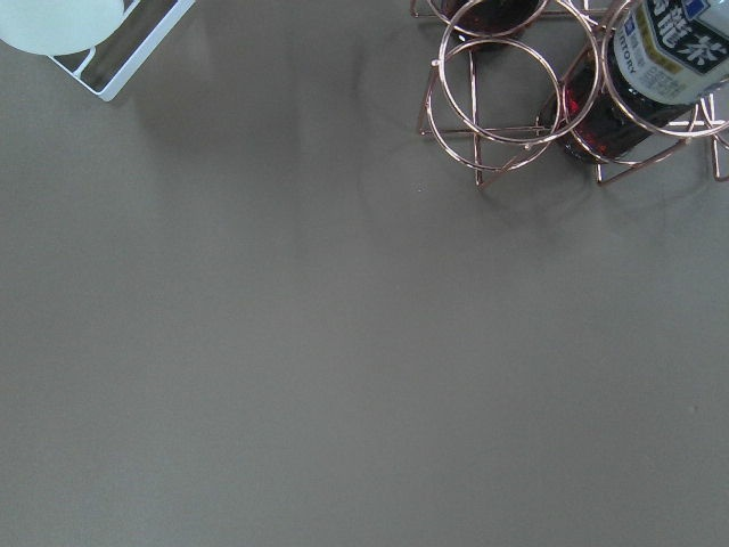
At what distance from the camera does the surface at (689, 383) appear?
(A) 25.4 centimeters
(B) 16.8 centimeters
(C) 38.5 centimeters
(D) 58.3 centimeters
C
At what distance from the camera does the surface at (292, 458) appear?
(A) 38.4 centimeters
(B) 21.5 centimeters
A
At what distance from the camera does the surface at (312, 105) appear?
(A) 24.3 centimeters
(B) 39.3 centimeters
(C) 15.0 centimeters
B
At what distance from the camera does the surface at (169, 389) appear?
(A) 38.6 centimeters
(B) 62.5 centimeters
A
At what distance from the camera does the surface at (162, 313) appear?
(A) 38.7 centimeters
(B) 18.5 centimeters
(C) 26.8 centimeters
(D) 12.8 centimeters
A
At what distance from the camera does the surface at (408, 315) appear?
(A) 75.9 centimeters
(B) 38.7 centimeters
B
